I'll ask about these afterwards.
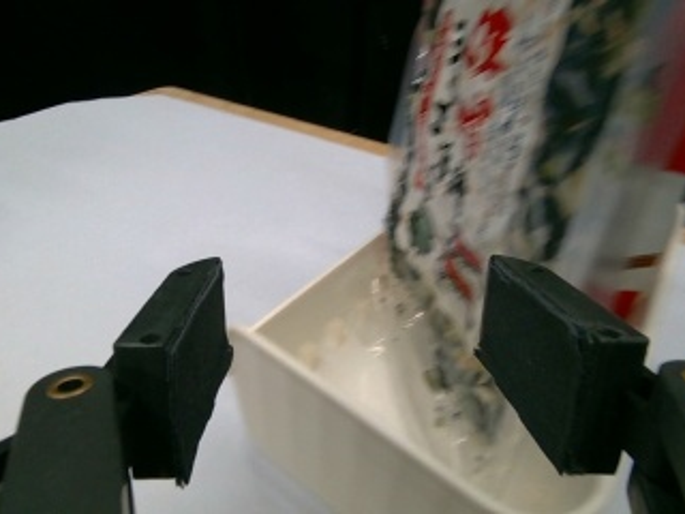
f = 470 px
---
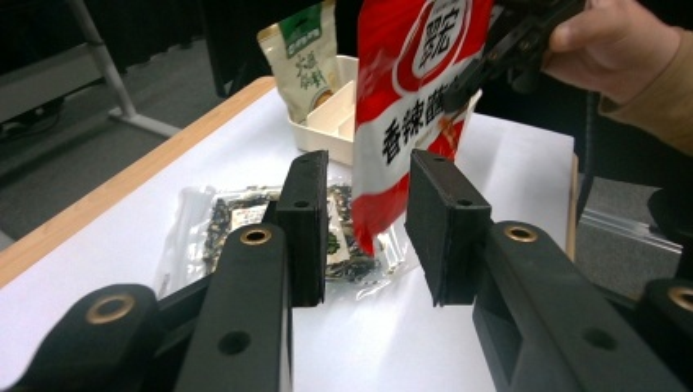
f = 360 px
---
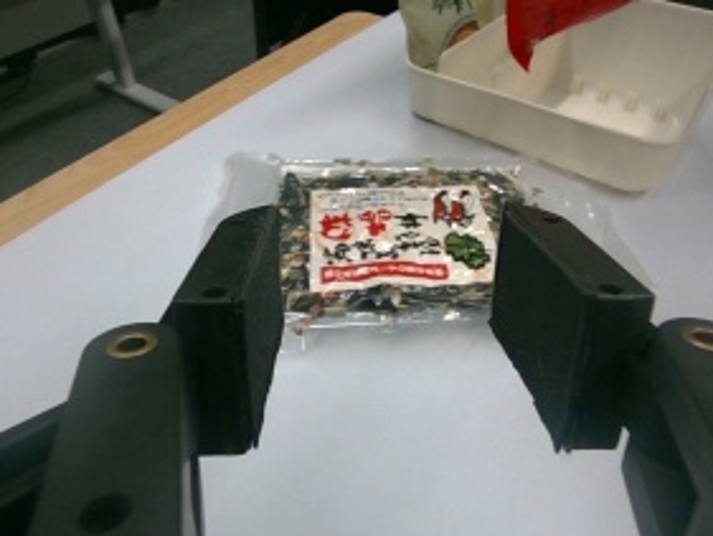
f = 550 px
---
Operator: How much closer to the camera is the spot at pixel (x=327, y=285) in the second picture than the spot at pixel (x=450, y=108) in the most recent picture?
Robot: 0.101 meters
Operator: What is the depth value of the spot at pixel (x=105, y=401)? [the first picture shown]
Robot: approximately 0.059 meters
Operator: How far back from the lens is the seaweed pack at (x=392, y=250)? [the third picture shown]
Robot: approximately 0.348 meters
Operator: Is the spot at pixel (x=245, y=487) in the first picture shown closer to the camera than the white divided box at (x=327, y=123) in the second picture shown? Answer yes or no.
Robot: yes
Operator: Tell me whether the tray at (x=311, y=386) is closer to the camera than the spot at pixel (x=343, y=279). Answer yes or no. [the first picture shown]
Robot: yes
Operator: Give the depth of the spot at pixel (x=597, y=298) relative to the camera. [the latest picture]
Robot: approximately 0.078 meters
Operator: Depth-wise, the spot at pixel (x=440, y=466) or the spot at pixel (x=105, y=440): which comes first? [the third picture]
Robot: the spot at pixel (x=105, y=440)
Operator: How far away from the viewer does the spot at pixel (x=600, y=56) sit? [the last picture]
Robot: approximately 0.485 meters
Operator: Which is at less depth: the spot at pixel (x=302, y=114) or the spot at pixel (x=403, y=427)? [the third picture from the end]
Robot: the spot at pixel (x=403, y=427)
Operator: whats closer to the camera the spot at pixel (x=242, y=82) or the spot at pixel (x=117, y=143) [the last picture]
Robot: the spot at pixel (x=117, y=143)
